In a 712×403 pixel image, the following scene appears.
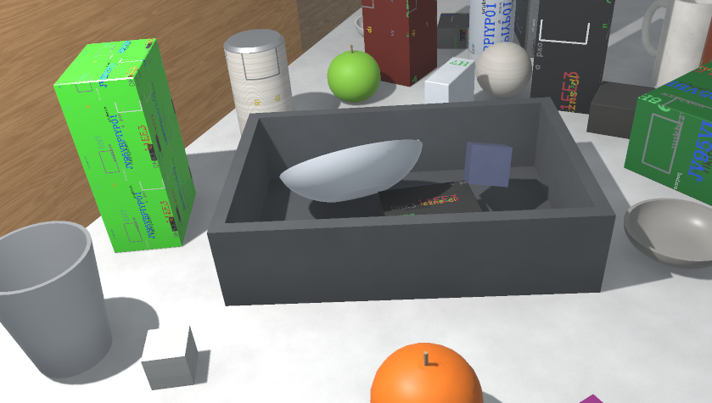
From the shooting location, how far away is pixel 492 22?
2.752 feet

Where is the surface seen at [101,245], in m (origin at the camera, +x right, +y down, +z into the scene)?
(-0.241, 0.042, 0.589)

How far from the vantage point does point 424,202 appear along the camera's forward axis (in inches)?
21.79

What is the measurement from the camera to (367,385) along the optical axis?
432 mm

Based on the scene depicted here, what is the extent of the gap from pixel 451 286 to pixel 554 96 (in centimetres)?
35.5

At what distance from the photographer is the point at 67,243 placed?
18.29 inches

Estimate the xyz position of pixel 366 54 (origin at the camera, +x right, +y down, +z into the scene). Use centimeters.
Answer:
(1.3, -18.5, 78.4)

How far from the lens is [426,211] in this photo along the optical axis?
0.54 metres

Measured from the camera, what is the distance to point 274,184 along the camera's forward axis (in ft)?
2.14

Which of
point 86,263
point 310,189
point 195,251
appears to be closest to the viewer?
point 86,263

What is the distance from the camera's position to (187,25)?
1032mm

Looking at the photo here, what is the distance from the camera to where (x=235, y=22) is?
115.3cm

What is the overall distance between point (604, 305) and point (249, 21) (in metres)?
0.92

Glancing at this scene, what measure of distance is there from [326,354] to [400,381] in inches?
4.35

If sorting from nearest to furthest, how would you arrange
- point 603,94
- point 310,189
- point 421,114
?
point 310,189, point 421,114, point 603,94

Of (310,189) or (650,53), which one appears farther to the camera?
(650,53)

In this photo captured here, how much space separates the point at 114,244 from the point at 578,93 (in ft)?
1.75

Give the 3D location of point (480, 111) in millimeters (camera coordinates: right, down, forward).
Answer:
(123, -88, 613)

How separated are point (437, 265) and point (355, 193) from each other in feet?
0.36

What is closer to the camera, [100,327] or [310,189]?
[100,327]

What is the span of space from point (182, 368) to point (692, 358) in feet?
1.16

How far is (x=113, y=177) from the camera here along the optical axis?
532 mm
